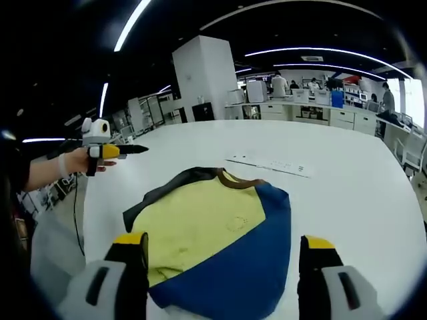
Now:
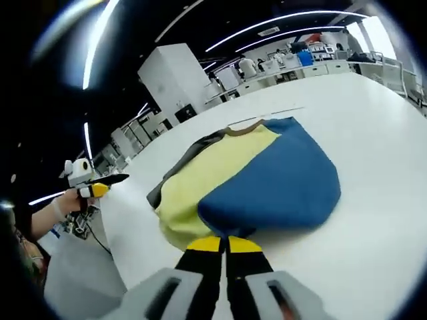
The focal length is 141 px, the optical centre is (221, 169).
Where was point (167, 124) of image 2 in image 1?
[182, 113]
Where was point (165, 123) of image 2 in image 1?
[180, 111]
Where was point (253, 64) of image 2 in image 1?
[285, 84]
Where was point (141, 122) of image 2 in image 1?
[160, 99]
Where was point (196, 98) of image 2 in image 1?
[218, 99]
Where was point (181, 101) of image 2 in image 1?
[203, 96]
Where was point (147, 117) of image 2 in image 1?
[167, 97]
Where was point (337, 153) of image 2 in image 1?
hidden
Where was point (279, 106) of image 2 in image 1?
[287, 160]
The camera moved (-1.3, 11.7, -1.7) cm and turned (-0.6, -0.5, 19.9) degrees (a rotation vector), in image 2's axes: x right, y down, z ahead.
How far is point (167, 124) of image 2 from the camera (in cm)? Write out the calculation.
In image 1: (182, 113)
Lens distortion: too large to triangulate
Depth by eye: about 332.8 cm
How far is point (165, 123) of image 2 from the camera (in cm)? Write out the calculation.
In image 1: (180, 111)
Lens distortion: too large to triangulate
Depth by eye: about 333.9 cm
